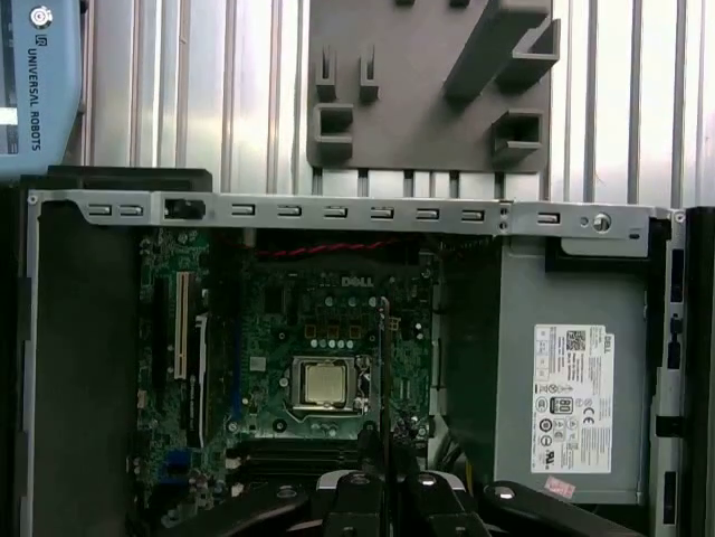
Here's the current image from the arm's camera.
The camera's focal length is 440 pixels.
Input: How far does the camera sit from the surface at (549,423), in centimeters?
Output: 22.9 cm
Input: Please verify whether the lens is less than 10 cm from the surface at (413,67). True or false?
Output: False
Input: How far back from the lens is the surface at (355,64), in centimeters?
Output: 37.3 cm
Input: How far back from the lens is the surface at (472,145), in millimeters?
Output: 378 mm
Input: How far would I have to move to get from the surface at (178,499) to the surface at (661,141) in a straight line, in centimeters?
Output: 51.4 cm
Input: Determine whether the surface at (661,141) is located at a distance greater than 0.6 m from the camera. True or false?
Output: False
